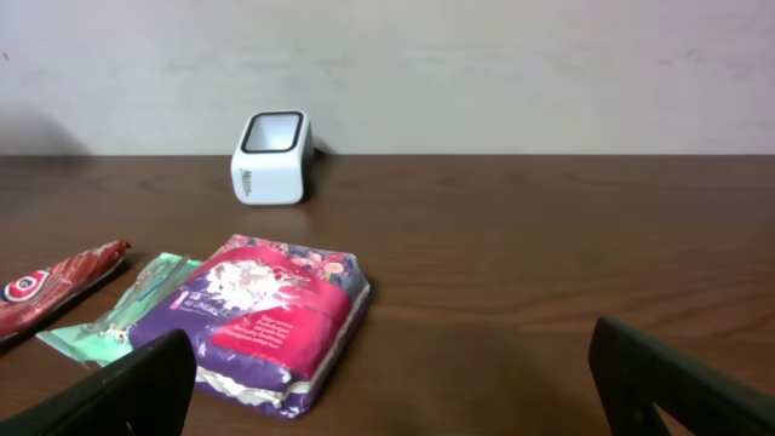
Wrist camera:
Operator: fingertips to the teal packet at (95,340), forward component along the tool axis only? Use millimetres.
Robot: 134
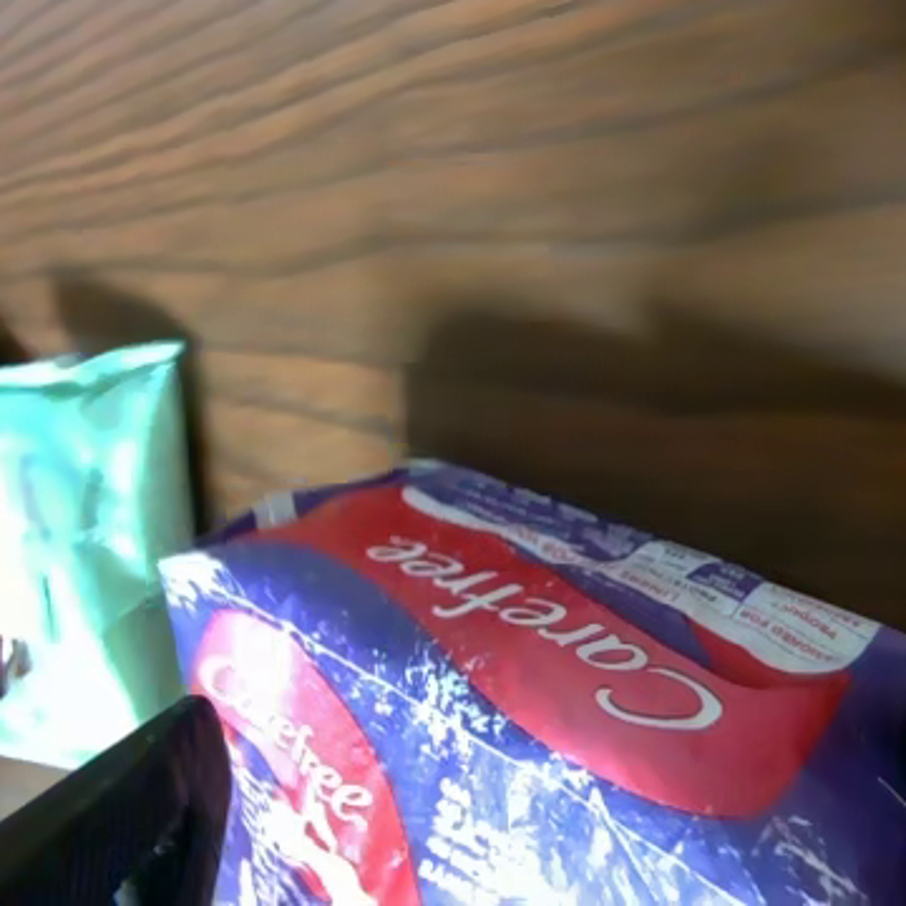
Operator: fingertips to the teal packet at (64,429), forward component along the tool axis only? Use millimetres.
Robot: 111
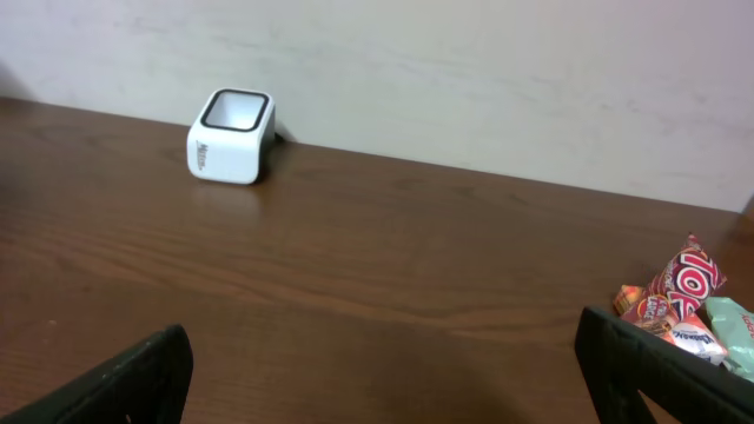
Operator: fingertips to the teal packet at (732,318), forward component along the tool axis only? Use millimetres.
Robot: 192
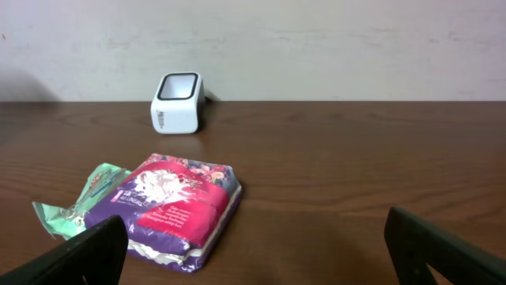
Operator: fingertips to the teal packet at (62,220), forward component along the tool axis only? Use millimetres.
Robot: 136
